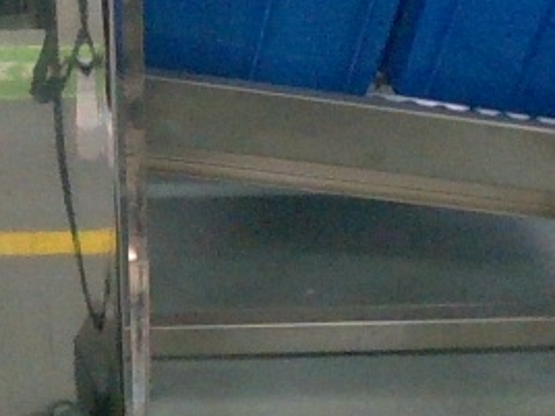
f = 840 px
Between the surface at (367, 77) and the surface at (303, 174), how far is it? Answer in a sentence. Answer: It's about 12.3 cm.
Between the surface at (326, 168) and the surface at (527, 154), how far is it? Answer in a sentence. Answer: It's about 21.3 cm.
Between the surface at (446, 127) and the surface at (543, 81), how far is it? Answer in a sentence. Answer: It's about 14.3 cm.
depth of the surface at (446, 127)
Tell me briefly. Answer: Depth: 87.6 cm.
How far off is the surface at (543, 81) from whoever took this picture? Answer in a sentence. Answer: I'd say 93.9 cm.
